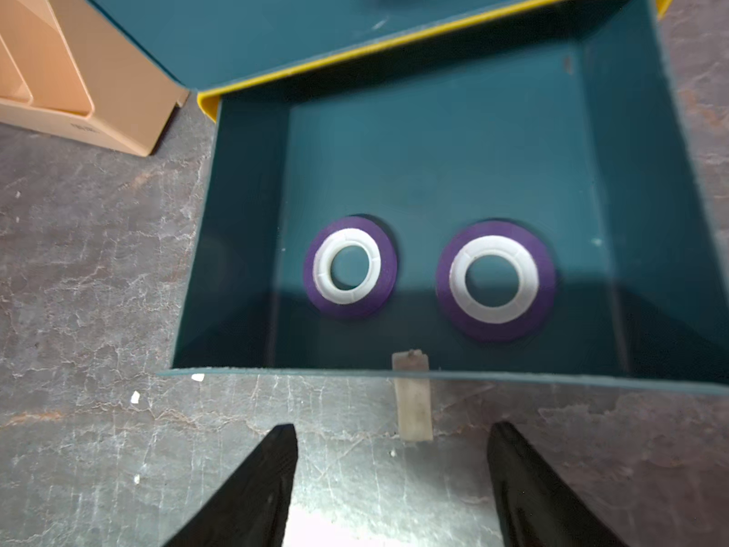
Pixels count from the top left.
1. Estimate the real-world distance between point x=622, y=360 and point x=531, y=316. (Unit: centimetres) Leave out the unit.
3.9
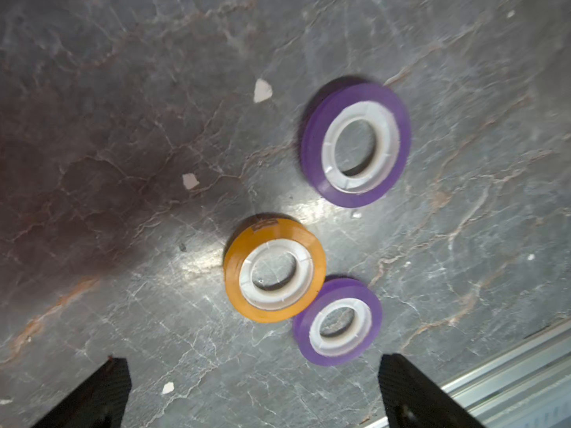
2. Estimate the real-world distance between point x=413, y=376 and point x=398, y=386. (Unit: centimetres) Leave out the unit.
0.8
